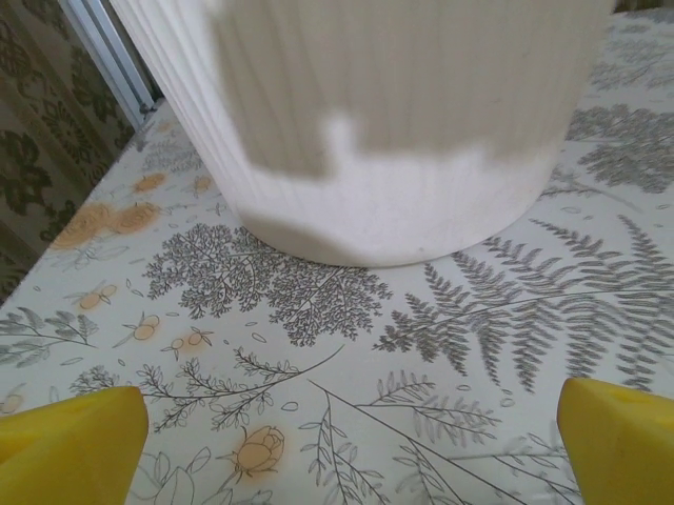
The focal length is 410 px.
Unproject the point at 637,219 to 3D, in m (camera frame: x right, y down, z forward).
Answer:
(0.152, -0.017, 0.207)

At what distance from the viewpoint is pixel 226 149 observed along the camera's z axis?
0.178 m

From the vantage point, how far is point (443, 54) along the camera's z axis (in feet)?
0.408

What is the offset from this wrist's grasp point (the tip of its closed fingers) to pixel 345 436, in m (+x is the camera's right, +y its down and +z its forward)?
(0.000, 0.037, 0.066)

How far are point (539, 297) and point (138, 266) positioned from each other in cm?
22.0

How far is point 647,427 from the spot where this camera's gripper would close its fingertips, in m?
0.056

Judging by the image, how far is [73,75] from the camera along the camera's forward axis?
38.3 cm

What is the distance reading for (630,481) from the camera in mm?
70

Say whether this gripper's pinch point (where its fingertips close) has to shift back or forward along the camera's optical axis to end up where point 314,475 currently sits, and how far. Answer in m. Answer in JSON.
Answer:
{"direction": "forward", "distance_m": 0.059}

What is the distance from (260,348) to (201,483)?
59mm

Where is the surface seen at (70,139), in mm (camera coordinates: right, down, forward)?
(-251, -106, 376)

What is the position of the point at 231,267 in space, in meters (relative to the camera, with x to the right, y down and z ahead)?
(-0.062, 0.008, 0.231)

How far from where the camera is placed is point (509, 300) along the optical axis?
0.189 metres

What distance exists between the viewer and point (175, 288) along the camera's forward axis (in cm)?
22.7

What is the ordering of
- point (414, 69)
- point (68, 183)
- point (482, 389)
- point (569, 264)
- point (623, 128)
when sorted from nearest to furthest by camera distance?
point (414, 69) → point (482, 389) → point (569, 264) → point (623, 128) → point (68, 183)

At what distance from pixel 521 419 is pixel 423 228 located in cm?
8.9

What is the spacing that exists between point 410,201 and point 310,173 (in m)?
0.045

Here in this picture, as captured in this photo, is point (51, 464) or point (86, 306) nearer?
point (51, 464)

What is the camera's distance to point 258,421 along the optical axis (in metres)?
0.170

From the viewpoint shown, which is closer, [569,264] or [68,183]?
[569,264]

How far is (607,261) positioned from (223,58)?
189mm

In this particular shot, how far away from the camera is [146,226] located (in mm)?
268

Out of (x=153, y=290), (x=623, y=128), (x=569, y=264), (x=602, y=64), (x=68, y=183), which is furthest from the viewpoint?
(x=68, y=183)

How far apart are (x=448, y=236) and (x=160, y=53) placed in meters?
0.145

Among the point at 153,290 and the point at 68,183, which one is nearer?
the point at 153,290

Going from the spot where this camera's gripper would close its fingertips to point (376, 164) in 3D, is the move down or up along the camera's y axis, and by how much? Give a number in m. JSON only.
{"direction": "up", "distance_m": 0.069}

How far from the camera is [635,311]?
175mm
